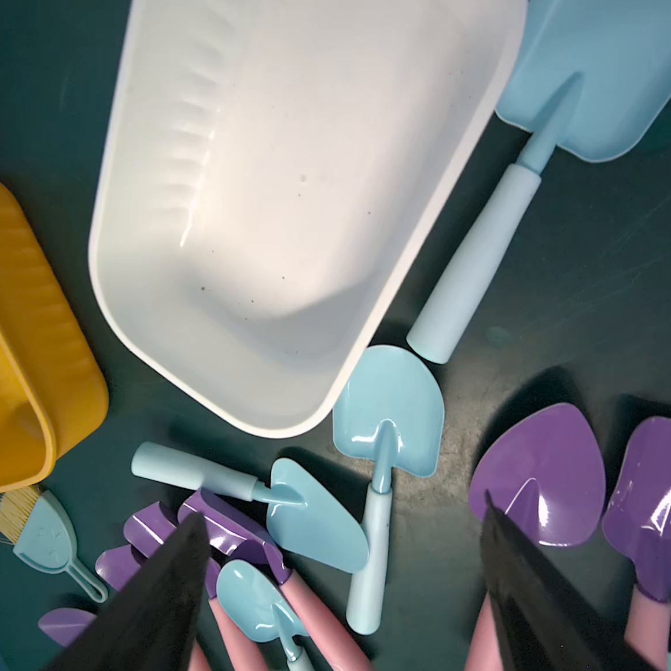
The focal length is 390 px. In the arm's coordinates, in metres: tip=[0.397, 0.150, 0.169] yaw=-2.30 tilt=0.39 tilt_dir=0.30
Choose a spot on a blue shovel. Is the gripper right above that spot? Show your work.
Blue shovel: at (472, 262)
Where the gripper would land: (418, 359)
Error right in the image ≈ 0.023 m
Error up in the image ≈ 0.048 m
Image right, in the arm's axes = (cos(yaw), sin(yaw)) = (cos(-2.30), sin(-2.30)) = (-0.666, -0.746)
Image up, in the arm's axes = (-sin(yaw), cos(yaw)) = (0.746, -0.666)
Move = error right × image right + error up × image up = 0.023 × (-0.666, -0.746) + 0.048 × (0.746, -0.666) = (0.020, -0.049) m
New position = tip + move = (0.397, 0.150) + (0.020, -0.049) = (0.417, 0.101) m
Length of the move = √(0.020² + (-0.049)²) = 0.053 m
Lined up (within 0.02 m)? 0.053 ≥ 0.02, so no
